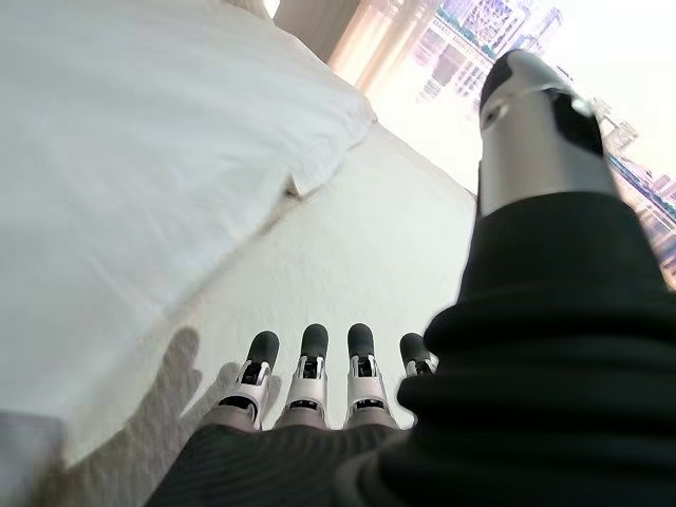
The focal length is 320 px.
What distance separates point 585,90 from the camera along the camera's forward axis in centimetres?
105.8

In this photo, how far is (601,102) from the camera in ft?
3.500

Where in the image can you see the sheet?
(371,254)
